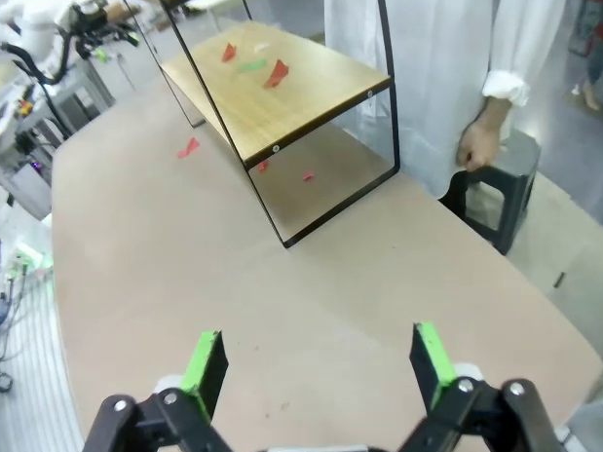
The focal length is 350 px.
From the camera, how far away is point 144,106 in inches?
33.26

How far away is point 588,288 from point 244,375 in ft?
4.389

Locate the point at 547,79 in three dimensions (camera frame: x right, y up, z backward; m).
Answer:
(1.628, 0.984, -1.773)

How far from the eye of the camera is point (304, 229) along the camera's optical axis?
1.556 ft

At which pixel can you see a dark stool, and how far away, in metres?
[505,191], 1.037 metres

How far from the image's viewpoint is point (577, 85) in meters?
1.606

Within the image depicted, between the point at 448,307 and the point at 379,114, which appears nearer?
the point at 448,307

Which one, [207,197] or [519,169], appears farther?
[519,169]

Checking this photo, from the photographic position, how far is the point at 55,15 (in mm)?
569

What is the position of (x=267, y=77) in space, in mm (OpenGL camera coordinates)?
(-46, 200, -442)

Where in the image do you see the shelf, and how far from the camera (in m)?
(292, 103), 0.387 m

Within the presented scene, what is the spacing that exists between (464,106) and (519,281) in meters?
0.321

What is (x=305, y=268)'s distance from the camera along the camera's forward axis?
1.463 feet

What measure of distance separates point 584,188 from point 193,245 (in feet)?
5.541

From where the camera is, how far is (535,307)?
13.26 inches

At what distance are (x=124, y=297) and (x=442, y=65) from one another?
2.024ft

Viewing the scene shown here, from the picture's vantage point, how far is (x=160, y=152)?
2.257 ft

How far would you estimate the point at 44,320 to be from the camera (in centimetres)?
67.7

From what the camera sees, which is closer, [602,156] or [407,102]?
[407,102]
